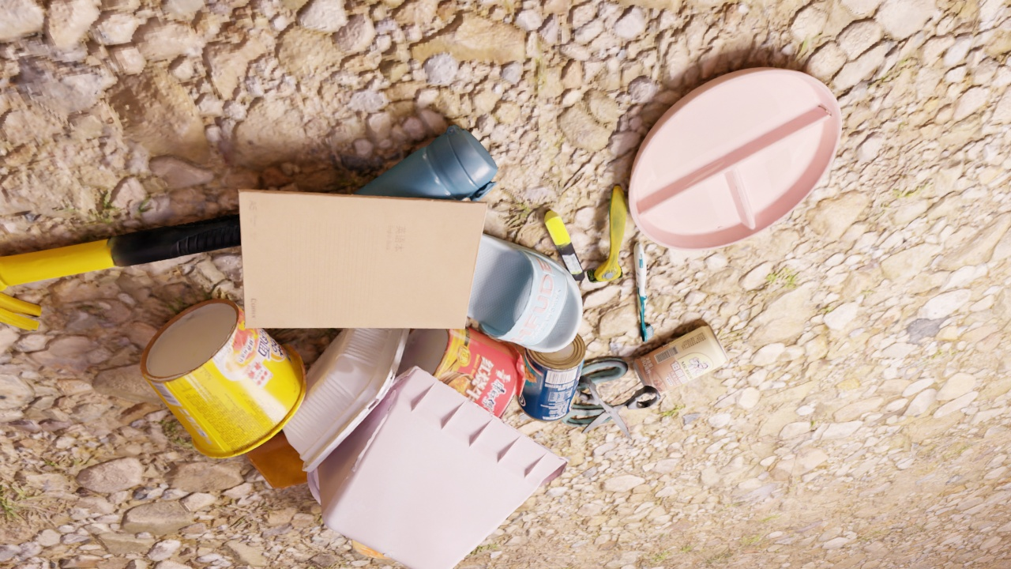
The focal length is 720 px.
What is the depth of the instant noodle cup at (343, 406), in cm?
80.0
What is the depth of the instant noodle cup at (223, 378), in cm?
73.7
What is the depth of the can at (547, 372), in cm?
91.5
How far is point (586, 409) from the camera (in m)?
1.026
